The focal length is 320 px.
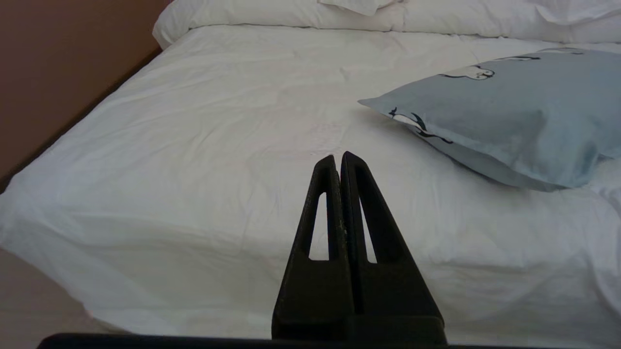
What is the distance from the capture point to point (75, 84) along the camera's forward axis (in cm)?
164.5

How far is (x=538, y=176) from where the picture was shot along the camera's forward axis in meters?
0.38

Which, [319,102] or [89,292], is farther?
[319,102]

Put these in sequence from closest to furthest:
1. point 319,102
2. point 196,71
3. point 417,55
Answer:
point 319,102, point 196,71, point 417,55

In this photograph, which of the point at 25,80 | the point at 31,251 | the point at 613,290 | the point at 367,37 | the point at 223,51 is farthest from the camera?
the point at 25,80

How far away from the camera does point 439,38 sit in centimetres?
110.9

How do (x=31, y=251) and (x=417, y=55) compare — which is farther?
(x=417, y=55)

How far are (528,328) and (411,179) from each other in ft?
1.01

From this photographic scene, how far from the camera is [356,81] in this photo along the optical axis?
2.616 ft

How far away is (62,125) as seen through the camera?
1599 millimetres

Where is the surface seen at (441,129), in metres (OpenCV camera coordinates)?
(0.215, -0.080, 0.513)

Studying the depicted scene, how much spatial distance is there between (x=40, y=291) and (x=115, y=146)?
0.70 meters

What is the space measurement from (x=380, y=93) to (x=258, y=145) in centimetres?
35.5

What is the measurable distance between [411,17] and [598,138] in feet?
2.86

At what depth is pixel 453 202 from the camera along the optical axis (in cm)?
48.0

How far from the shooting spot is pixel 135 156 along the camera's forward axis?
0.53 metres

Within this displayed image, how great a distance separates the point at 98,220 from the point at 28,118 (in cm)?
138.8

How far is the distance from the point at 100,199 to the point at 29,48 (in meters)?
1.42

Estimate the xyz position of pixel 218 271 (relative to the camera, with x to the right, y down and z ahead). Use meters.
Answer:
(-0.140, 0.144, 0.485)

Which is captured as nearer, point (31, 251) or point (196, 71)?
point (31, 251)

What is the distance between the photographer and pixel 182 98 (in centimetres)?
67.4

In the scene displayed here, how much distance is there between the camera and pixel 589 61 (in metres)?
0.53

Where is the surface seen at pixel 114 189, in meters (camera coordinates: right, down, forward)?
(-0.301, 0.017, 0.484)
